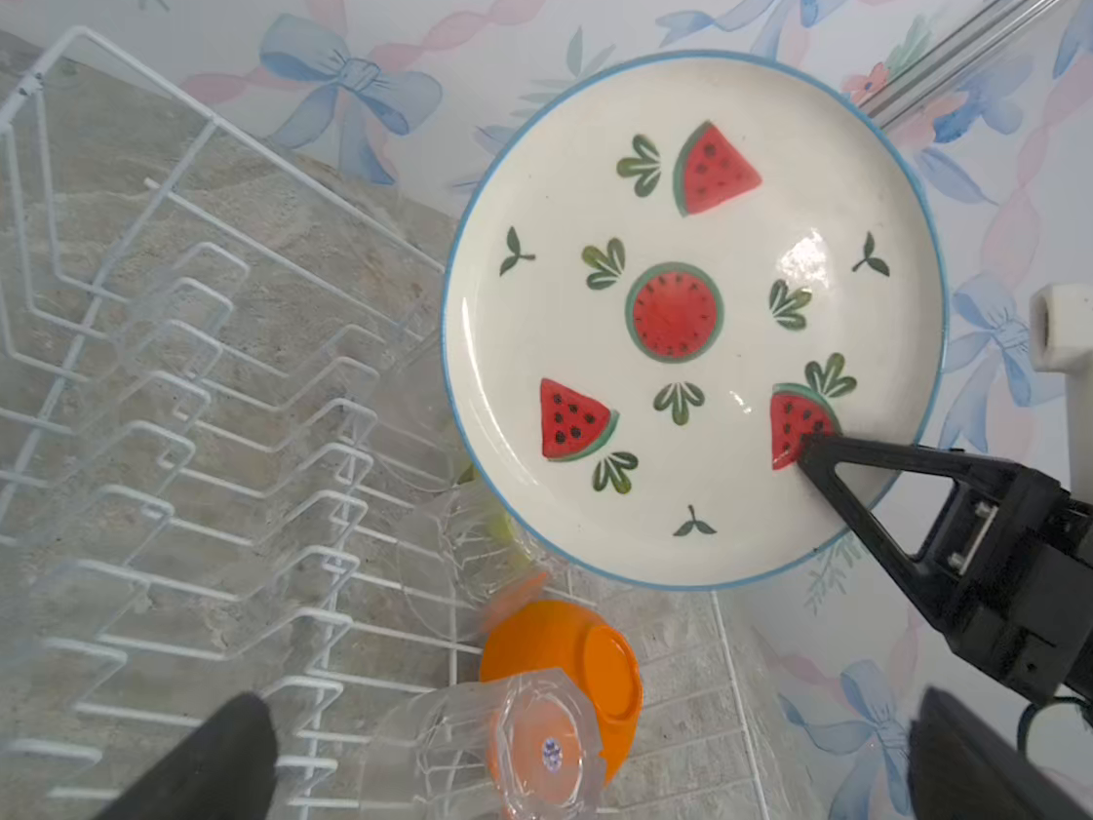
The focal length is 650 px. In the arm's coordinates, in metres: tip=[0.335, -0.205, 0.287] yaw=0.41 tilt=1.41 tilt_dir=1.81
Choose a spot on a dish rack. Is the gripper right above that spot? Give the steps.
Dish rack: at (39, 525)
Where the gripper would land: below the image
Gap right in the image: about -0.065 m
Gap up in the image: about 0.137 m
Image right, in the arm's axes = (cos(yaw), sin(yaw)) = (cos(0.41), sin(0.41)) = (0.917, 0.399)
Image up, in the arm's axes = (-sin(yaw), cos(yaw)) = (-0.399, 0.917)
Move = gap right * image right + gap up * image up = -0.065 * (0.917, 0.399) + 0.137 * (-0.399, 0.917) = (-0.114, 0.100) m
New position = tip + move = (0.335, -0.205) + (-0.114, 0.100) = (0.221, -0.105) m
Distance to move = sqrt((-0.114)^2 + 0.100^2) = 0.152 m
Lined up (within 0.02 m)? 0.152 >= 0.02, so no
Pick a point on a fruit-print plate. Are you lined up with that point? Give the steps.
Fruit-print plate: at (696, 285)
Where the gripper would land: below the image
Gap right in the image: about 0.081 m
Gap up in the image: about 0.199 m
Image right, in the arm's axes = (cos(yaw), sin(yaw)) = (cos(0.41), sin(0.41)) = (0.917, 0.399)
Image up, in the arm's axes = (-sin(yaw), cos(yaw)) = (-0.399, 0.917)
Move = gap right * image right + gap up * image up = 0.081 * (0.917, 0.399) + 0.199 * (-0.399, 0.917) = (-0.005, 0.215) m
New position = tip + move = (0.335, -0.205) + (-0.005, 0.215) = (0.330, 0.010) m
Distance to move = sqrt((-0.005)^2 + 0.215^2) = 0.215 m
Lined up (within 0.02 m)? 0.215 >= 0.02, so no
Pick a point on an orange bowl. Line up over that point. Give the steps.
Orange bowl: at (553, 635)
Where the gripper would land: below the image
Gap right in the image: about 0.185 m
Gap up in the image: about 0.160 m
Image right, in the arm's axes = (cos(yaw), sin(yaw)) = (cos(0.41), sin(0.41)) = (0.917, 0.399)
Image up, in the arm's axes = (-sin(yaw), cos(yaw)) = (-0.399, 0.917)
Move = gap right * image right + gap up * image up = 0.185 * (0.917, 0.399) + 0.160 * (-0.399, 0.917) = (0.106, 0.221) m
New position = tip + move = (0.335, -0.205) + (0.106, 0.221) = (0.441, 0.016) m
Distance to move = sqrt(0.106^2 + 0.221^2) = 0.245 m
Lined up already (within 0.02 m)? 0.245 >= 0.02, so no
